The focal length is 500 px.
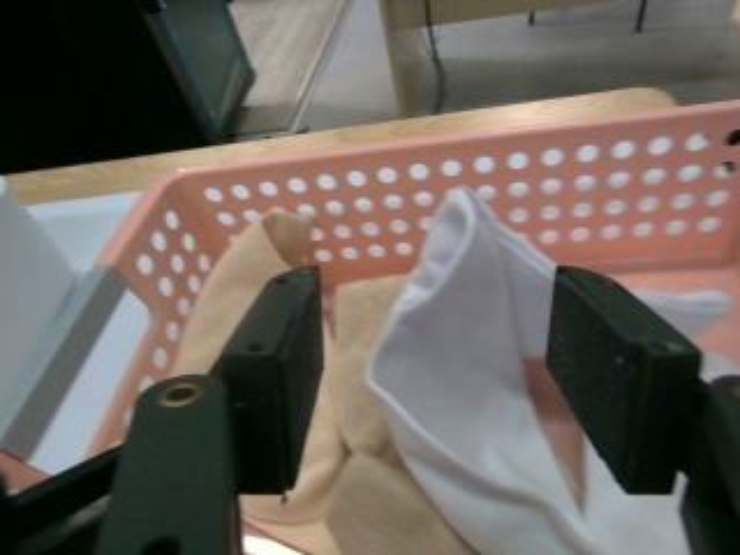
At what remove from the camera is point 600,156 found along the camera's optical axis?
215 mm

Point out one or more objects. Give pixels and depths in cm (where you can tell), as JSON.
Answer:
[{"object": "white sock", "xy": [475, 336], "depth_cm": 18.2}, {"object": "tan sock", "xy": [243, 301]}]

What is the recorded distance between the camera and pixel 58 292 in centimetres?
32.7

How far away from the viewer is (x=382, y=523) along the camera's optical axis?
6.06 inches

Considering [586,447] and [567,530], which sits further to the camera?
[586,447]

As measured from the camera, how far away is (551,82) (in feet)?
5.47

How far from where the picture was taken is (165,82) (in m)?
1.42

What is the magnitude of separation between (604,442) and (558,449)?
13.0 cm

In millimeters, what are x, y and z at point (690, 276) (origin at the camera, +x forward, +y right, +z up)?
(238, 158, 1)

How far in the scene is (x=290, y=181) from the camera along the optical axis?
0.25m

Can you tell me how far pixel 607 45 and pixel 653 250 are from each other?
1.86 m

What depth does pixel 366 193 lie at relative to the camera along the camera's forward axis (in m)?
0.24

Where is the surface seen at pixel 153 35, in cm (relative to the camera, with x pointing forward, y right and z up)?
(135.4, -57.0, 64.0)

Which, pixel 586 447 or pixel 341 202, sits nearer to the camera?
pixel 586 447

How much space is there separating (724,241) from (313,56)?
2.26 meters

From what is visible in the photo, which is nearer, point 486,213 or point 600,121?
point 486,213

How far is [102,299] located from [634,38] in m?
2.06

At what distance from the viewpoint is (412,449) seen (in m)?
0.15
